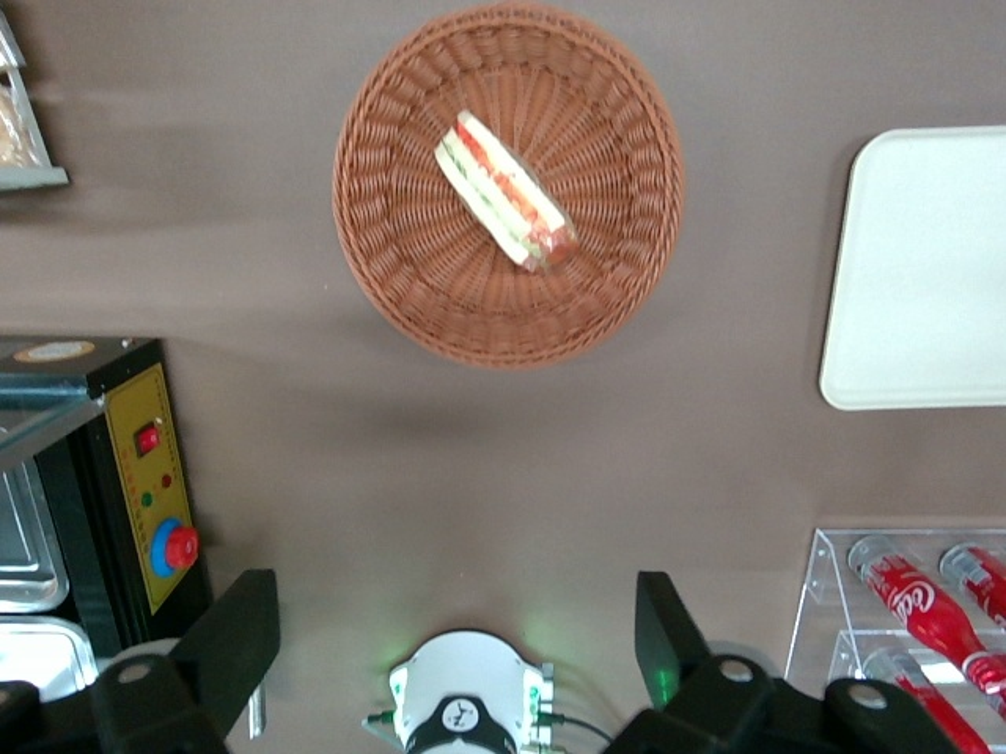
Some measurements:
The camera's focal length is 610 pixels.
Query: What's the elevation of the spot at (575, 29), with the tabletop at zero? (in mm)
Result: It's 58 mm up.
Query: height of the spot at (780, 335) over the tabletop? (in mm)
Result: Its height is 0 mm.
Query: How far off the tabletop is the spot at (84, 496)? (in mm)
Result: Its height is 142 mm.
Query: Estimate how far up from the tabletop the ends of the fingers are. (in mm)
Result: The tips are 453 mm up.
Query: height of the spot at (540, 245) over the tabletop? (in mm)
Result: Its height is 134 mm.
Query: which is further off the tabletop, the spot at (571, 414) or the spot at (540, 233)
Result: The spot at (540, 233) is higher.
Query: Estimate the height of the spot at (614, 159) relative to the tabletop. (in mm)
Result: It's 15 mm up.
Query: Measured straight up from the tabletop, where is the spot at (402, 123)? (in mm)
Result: It's 18 mm up.
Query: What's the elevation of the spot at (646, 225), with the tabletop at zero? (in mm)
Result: Its height is 39 mm.
